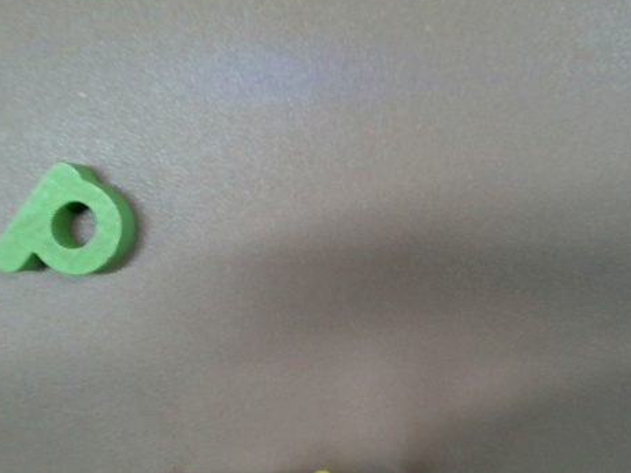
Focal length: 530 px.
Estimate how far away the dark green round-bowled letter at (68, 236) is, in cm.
12.4
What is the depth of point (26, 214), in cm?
13.0
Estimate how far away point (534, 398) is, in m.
0.144
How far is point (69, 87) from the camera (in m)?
0.131
